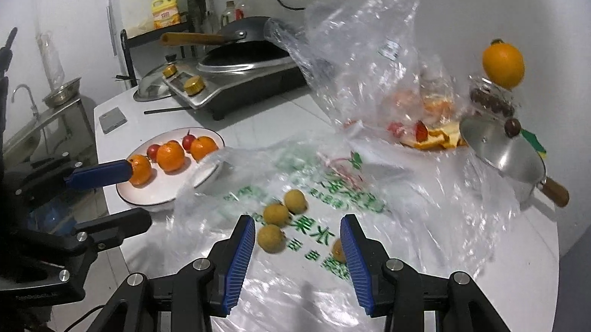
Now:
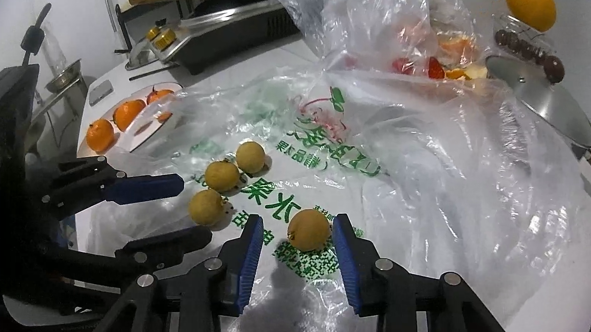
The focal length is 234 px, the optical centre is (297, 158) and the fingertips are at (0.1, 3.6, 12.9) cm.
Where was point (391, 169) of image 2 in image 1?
[393, 207]
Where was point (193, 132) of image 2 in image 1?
[239, 179]
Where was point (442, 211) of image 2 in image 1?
[428, 230]
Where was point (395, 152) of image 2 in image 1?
[396, 196]
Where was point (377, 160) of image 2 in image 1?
[384, 201]
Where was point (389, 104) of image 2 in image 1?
[393, 165]
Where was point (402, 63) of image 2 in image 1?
[397, 127]
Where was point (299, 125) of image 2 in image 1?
[325, 177]
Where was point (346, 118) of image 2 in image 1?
[363, 174]
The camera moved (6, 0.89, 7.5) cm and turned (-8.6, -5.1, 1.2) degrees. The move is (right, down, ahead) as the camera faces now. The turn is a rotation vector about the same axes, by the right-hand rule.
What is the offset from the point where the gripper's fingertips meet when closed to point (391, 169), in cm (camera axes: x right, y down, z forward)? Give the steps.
In image 1: (393, 207)
Lens distortion: too large to triangulate
Depth ~ 15.7 cm
Right of the camera ~ 6.8 cm
Down from the camera ~ 0.8 cm
From the fingertips = (right, down, depth) - fingertips = (6.8, 0.8, 15.7) - (0.1, 3.6, 12.9) = (6.7, -2.8, 2.8) cm
Between the fingers? no
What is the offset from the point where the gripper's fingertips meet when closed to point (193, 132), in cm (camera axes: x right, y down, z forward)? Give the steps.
In image 1: (239, 179)
Lens distortion: too large to triangulate
Depth ~ 22.3 cm
Right of the camera ~ -10.6 cm
Down from the camera ~ -2.7 cm
From the fingertips = (right, down, depth) - fingertips = (-10.6, -2.7, 22.3) - (0.1, 3.6, 12.9) = (-10.7, -6.3, 9.4) cm
Between the fingers? no
